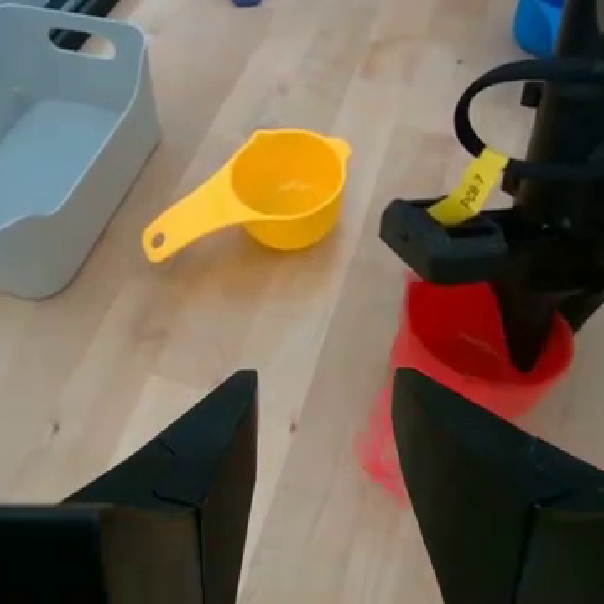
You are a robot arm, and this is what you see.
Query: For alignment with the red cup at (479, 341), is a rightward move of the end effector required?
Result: Yes.
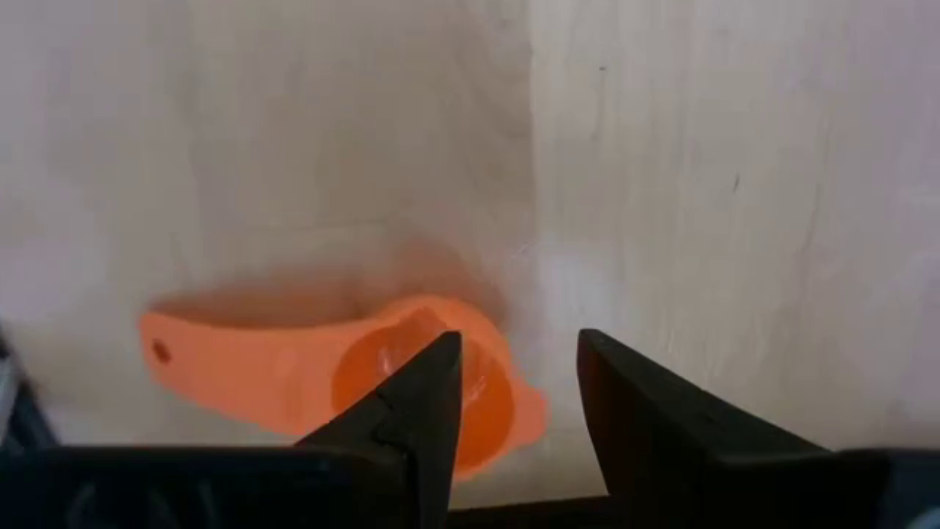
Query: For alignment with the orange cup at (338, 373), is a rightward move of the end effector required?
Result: No.
